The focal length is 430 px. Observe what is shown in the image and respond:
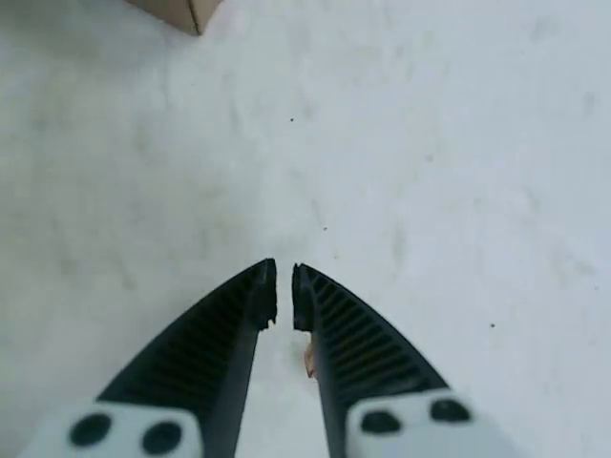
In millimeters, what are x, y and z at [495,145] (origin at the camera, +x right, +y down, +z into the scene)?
(75, -35, 180)

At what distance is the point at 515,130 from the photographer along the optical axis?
18.2cm

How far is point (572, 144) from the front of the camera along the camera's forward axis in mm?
187

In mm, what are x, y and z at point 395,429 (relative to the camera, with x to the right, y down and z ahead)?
(14, 36, 77)

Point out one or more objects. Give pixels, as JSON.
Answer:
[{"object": "cardboard box", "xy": [177, 10]}]

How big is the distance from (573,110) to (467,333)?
0.353ft

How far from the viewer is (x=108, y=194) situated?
16.5 cm

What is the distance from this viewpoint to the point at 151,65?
0.170 m

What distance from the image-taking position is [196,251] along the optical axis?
16.8 centimetres

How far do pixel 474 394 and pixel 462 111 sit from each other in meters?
0.117

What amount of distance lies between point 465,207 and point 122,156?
0.138m

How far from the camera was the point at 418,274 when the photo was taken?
176mm

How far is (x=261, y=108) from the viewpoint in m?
0.174

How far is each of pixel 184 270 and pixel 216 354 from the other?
0.074 m

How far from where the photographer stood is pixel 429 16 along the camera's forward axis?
0.601 ft
